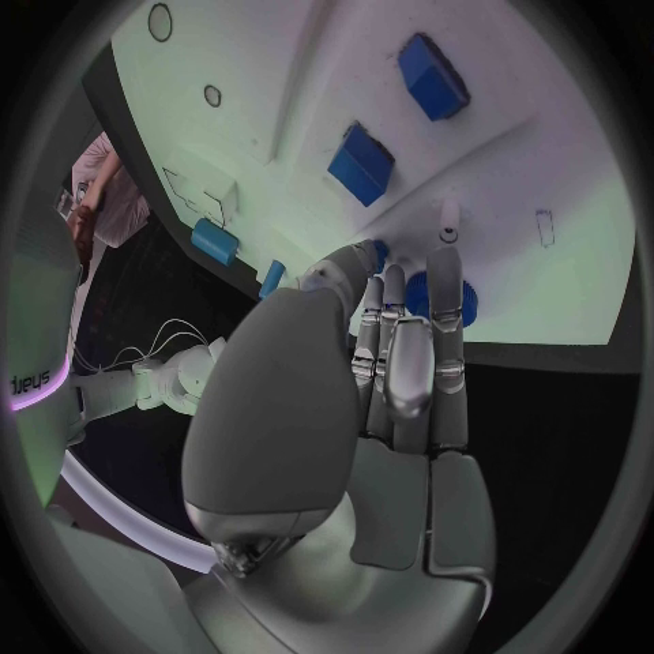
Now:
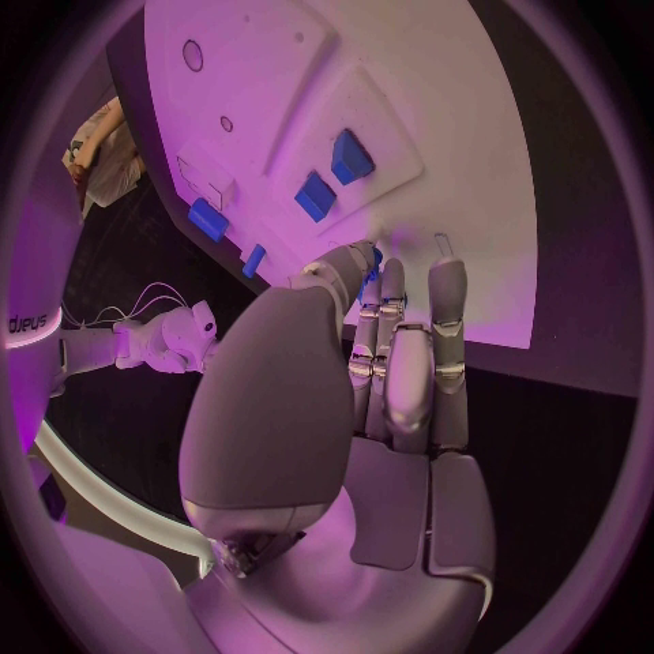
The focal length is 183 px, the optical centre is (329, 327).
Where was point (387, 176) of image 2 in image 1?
[489, 116]
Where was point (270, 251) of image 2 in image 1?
[290, 266]
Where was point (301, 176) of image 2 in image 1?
[334, 139]
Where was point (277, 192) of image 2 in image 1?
[294, 179]
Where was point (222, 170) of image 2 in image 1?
[219, 172]
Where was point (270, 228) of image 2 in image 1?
[288, 236]
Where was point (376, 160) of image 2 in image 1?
[471, 86]
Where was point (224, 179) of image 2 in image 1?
[221, 182]
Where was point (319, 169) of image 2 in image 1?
[364, 119]
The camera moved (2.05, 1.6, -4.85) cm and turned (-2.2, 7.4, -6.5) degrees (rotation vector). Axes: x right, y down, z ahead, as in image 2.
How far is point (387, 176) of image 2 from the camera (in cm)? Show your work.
Same point in image 1: (489, 116)
Lens distortion: too large to triangulate
Depth ≈ 8.3 cm
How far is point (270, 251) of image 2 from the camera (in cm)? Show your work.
Same point in image 1: (290, 266)
Lens distortion: too large to triangulate
Depth ≈ 22.6 cm
